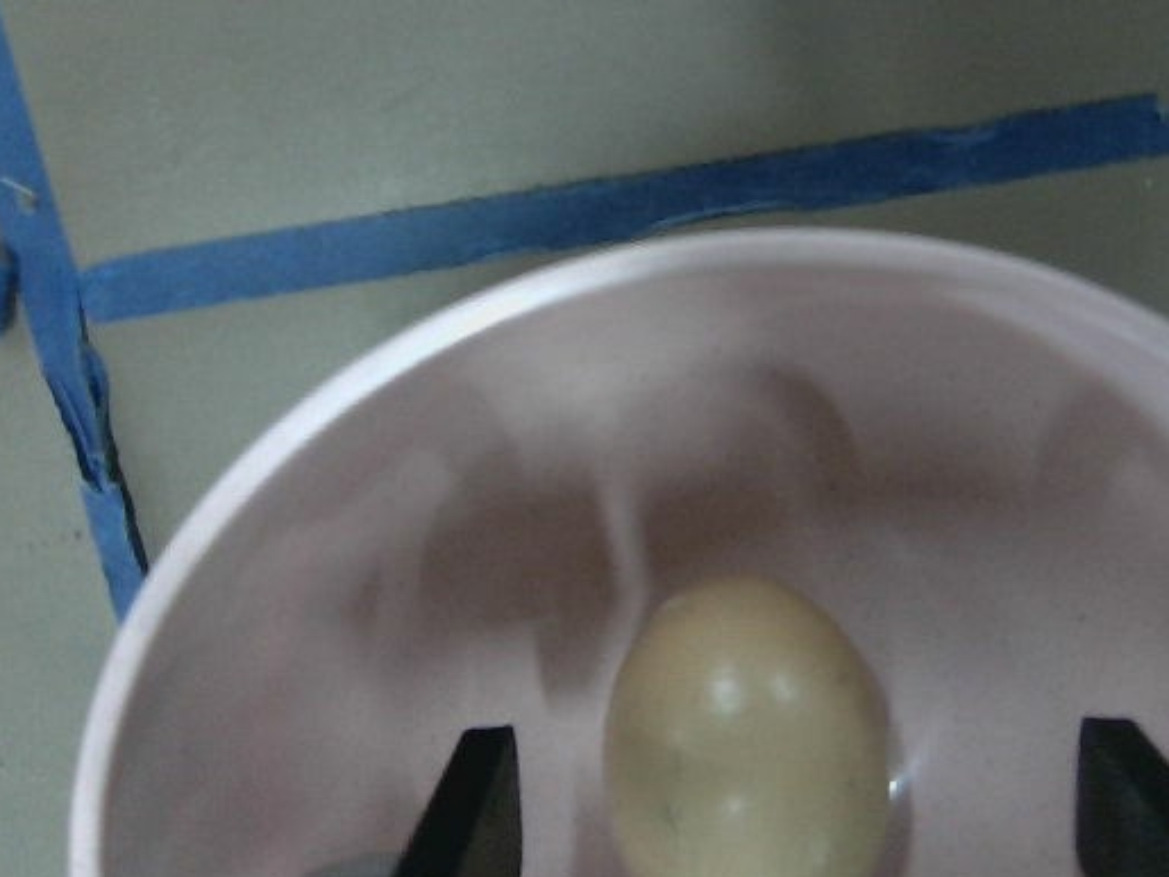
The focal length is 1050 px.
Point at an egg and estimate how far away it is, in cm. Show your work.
Pixel: (745, 766)
Edge pixels: (604, 750), (886, 750)
Size in the image = 886 - 604 = 282 px
Physical size ~ 4.1 cm
Depth = focal length * physical size / size in the image = 1050 * 4.1 / 282 = 15.3 cm
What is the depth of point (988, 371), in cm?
13.9
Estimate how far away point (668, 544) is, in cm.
16.7
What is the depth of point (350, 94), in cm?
15.9
